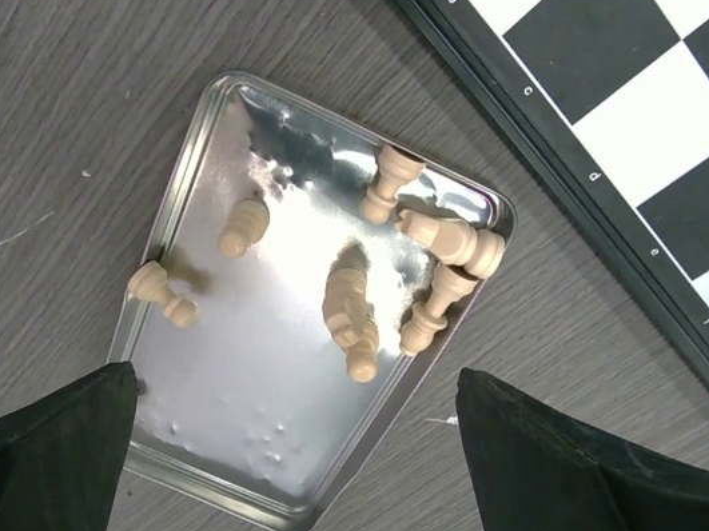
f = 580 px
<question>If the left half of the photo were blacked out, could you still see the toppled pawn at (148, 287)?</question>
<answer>No.</answer>
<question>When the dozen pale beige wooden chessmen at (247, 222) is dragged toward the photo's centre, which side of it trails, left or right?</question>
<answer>Left.</answer>
